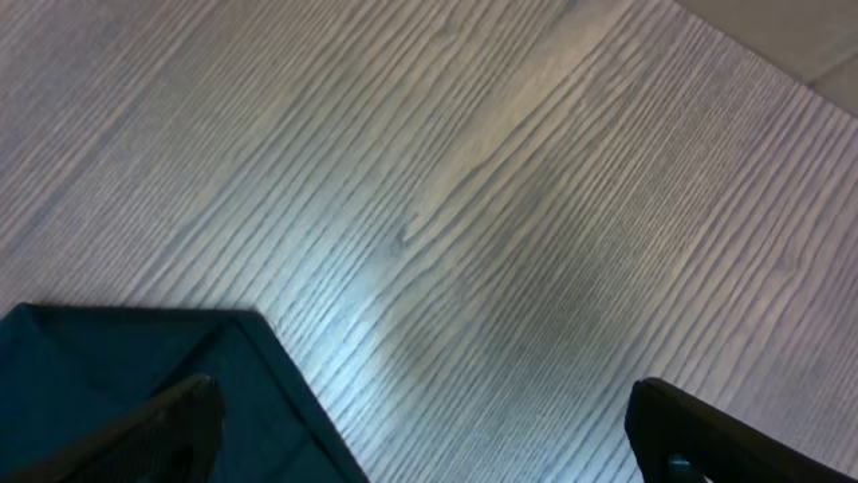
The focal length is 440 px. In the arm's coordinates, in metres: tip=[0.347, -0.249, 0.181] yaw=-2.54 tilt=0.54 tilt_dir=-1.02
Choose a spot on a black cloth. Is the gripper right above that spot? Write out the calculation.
Black cloth: pixel (90, 360)
Spot straight below the gripper: (416, 325)
Offset right in the image ~ -0.208 m
Offset up in the image ~ -0.024 m
Image right, in the arm's axes = (cos(yaw), sin(yaw)) = (cos(-2.54), sin(-2.54)) = (-0.824, -0.566)
Image up, in the arm's axes = (-sin(yaw), cos(yaw)) = (0.566, -0.824)
Move = offset right * image right + offset up * image up = -0.208 * (-0.824, -0.566) + (-0.024) * (0.566, -0.824) = (0.158, 0.138) m
Target = tip + move = (0.347, -0.249) + (0.158, 0.138) = (0.505, -0.111) m
Distance to move = sqrt(0.158**2 + 0.138**2) = 0.210 m
Lined up (within 0.02 m)? 0.210 >= 0.02, so no
